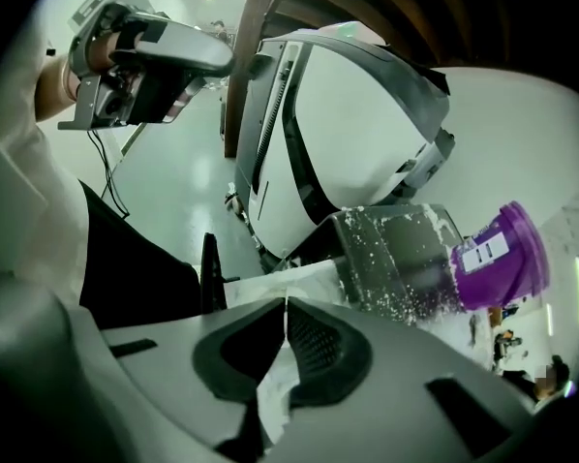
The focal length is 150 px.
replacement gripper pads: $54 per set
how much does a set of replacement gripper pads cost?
$54 per set
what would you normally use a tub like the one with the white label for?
it's normally used for holding or storing things.
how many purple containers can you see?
there's just one purple container.
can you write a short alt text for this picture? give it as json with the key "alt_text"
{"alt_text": "wide-angle view from a gripper, with a big white and grey object, a speckled dark box and a person's arm nearby"}
What distance is the surface at x=317, y=135 from the camera at? [cm]
about 30.4 centimetres
